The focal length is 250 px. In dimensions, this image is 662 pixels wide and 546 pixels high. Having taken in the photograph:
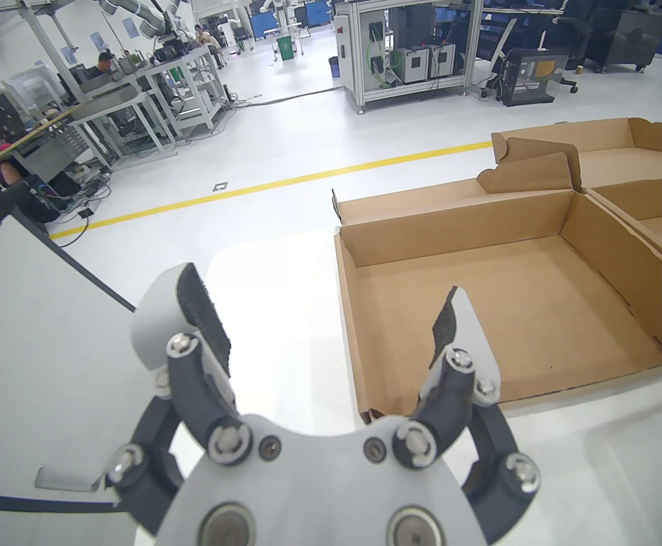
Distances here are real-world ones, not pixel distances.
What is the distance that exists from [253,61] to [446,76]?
4749 millimetres

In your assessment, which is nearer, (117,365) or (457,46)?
(117,365)

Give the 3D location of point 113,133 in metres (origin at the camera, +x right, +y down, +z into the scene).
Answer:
(-2.854, -1.943, 3.157)

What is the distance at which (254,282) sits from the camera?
38.0 centimetres

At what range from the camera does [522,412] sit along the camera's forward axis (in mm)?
214

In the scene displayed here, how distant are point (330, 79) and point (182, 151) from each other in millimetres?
2449

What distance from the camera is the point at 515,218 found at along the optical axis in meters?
0.317

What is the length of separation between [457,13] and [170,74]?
3.410m

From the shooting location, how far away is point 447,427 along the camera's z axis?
6.5 centimetres

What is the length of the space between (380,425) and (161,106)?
13.657ft

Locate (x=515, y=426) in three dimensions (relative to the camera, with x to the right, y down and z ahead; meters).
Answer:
(0.172, 0.134, 0.208)

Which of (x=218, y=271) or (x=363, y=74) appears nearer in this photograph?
(x=218, y=271)

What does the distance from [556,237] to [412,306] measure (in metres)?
0.237

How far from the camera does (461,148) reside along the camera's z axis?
1.844m

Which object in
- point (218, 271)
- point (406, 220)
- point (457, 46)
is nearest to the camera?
point (406, 220)

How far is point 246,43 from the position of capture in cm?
564.8

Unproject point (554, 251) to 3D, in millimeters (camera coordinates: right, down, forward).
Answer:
(309, -33, 313)

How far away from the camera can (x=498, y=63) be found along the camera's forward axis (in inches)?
86.39

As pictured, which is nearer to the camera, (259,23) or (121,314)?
(121,314)

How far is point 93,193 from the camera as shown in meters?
2.627

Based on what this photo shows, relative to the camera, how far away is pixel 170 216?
1.981 metres

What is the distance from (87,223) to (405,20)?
3803mm

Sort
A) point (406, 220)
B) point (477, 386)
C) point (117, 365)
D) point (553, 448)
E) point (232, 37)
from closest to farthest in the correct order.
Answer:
point (477, 386) < point (553, 448) < point (406, 220) < point (117, 365) < point (232, 37)
